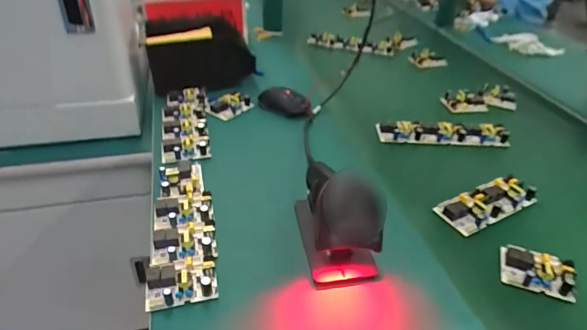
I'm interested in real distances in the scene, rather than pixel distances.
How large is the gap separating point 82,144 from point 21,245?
29.6cm

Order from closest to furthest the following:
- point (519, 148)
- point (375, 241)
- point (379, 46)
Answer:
point (375, 241)
point (519, 148)
point (379, 46)

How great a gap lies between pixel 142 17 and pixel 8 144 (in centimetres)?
36.6

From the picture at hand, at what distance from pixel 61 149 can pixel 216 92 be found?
1.063 ft

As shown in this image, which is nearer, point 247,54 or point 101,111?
point 101,111

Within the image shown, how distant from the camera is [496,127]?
2.667 ft

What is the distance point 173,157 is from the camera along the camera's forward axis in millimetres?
692

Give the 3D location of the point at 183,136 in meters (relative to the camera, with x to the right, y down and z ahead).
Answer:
(-0.190, -0.049, 0.731)

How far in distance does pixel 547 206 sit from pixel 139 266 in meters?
0.91

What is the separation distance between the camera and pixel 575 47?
133.9cm

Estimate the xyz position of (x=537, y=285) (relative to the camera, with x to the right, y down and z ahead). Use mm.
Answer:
(295, 146, 514)

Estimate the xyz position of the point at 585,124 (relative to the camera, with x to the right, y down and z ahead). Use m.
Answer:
(0.579, -0.080, 0.841)

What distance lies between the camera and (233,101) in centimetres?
83.7

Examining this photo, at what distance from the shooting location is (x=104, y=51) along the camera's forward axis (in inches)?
29.11

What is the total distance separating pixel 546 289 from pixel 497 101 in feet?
1.77

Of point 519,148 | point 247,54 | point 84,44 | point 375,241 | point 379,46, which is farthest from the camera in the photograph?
point 379,46

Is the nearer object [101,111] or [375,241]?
[375,241]

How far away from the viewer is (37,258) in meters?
0.94

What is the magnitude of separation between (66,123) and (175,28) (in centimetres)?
37.0

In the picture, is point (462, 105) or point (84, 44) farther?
point (462, 105)

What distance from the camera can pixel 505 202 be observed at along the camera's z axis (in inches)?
25.10

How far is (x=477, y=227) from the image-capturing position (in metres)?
0.60

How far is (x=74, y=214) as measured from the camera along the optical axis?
3.023 ft
